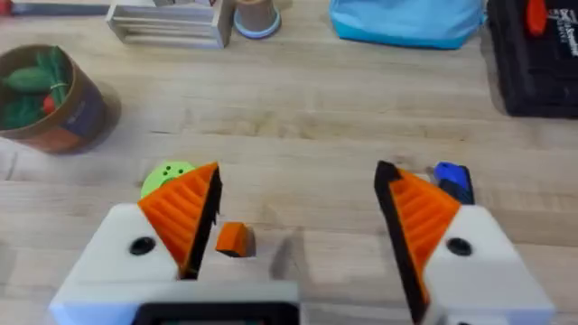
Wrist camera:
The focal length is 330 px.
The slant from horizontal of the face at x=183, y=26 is 67 degrees.
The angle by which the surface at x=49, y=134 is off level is 86 degrees.
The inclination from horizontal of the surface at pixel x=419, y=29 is 62 degrees.
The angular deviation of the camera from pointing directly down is 21 degrees.
